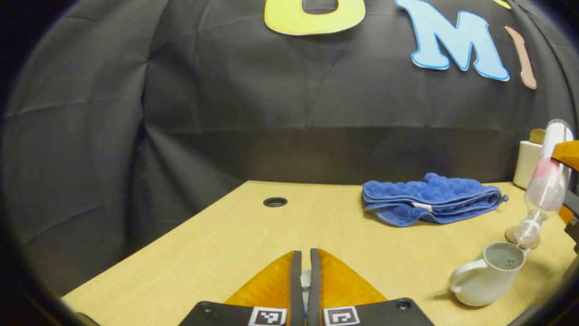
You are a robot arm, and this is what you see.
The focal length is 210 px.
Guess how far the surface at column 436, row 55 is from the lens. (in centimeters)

38.8 cm

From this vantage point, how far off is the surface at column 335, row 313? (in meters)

0.060 m

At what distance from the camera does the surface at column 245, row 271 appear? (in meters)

0.238 m

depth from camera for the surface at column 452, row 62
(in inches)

14.8 in

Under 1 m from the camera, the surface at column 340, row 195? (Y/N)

Y

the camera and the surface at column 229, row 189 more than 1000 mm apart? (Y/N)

N

